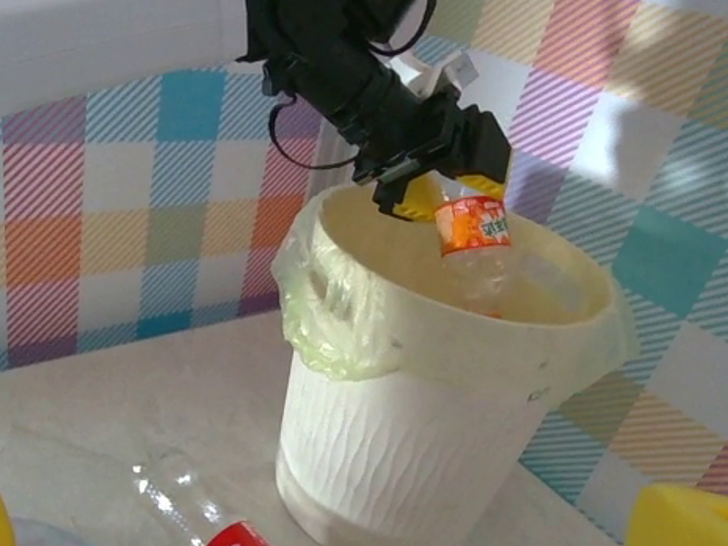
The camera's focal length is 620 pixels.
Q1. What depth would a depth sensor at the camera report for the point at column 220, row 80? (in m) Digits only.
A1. 0.750

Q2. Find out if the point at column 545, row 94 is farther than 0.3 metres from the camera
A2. yes

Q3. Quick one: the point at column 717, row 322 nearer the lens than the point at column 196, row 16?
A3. no

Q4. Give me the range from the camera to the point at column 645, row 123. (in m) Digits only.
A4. 0.640

